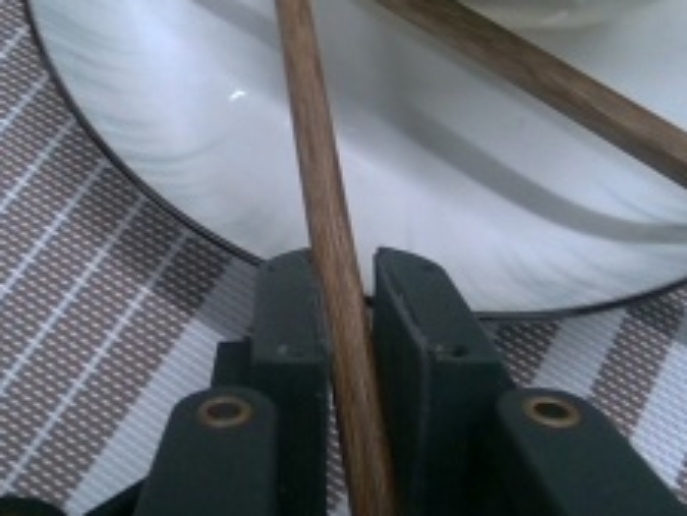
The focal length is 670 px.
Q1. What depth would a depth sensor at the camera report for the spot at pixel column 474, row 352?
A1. 2.9 in

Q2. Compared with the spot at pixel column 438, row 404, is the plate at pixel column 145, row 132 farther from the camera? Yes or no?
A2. yes

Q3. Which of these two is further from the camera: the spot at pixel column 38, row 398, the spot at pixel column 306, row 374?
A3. the spot at pixel column 38, row 398

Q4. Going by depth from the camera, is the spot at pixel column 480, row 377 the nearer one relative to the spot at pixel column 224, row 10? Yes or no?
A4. yes

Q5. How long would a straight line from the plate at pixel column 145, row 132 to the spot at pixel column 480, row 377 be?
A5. 3.5 in

